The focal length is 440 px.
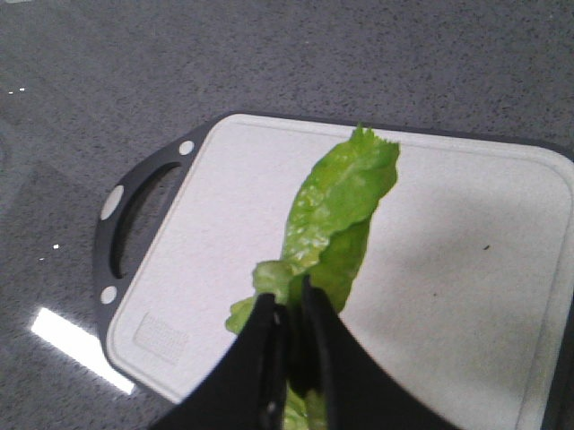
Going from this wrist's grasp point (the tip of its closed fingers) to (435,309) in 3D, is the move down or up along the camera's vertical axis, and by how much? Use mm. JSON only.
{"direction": "down", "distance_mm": 28}

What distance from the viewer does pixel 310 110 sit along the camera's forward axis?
0.38 meters

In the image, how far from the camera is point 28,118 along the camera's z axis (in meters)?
0.58

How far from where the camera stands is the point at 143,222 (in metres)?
0.40

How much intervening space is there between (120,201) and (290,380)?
1.086ft

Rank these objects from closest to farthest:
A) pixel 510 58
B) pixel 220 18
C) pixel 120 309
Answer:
pixel 510 58 → pixel 120 309 → pixel 220 18

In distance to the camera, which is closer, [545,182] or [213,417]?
[213,417]

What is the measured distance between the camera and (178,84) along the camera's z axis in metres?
0.47

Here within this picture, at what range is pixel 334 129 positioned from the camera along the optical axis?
351 millimetres

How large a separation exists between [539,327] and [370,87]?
214 millimetres

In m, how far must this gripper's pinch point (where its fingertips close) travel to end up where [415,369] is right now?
0.16

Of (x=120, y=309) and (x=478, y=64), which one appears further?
(x=120, y=309)

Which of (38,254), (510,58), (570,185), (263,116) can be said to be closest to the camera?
(570,185)

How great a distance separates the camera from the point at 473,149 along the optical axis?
0.29 meters

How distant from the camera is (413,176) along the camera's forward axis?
0.30 meters

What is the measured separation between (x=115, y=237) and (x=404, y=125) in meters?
0.26

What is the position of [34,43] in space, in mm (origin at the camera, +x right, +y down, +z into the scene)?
(-382, -247, 681)

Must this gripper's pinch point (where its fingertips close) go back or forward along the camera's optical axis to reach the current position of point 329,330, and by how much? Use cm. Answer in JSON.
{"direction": "back", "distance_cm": 2.5}

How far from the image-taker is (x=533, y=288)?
23.9 centimetres

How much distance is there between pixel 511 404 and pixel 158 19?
0.54 meters

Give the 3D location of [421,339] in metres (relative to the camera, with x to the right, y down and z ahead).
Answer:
(0.078, 0.077, 0.251)

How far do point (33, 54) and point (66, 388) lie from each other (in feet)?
1.71

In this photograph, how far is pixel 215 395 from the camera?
71mm

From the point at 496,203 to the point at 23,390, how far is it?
1.303ft

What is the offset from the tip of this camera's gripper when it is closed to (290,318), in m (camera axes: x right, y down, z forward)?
(-0.001, -0.002, 0.001)

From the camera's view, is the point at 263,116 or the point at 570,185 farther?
the point at 263,116

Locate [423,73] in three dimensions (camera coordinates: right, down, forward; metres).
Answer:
(0.108, -0.101, 0.343)
